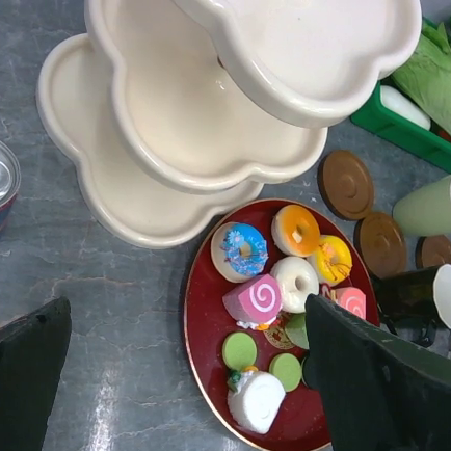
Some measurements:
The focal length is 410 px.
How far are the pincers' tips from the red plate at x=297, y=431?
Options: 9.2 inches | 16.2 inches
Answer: 16.2 inches
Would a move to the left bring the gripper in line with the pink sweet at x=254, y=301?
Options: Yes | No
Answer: No
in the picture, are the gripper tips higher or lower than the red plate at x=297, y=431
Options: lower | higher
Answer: higher
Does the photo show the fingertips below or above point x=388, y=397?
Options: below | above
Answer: above
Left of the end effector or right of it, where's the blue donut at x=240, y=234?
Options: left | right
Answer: right
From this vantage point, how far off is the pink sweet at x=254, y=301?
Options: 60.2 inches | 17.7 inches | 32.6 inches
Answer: 17.7 inches
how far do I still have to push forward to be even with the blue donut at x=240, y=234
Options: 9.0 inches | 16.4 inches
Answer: 9.0 inches
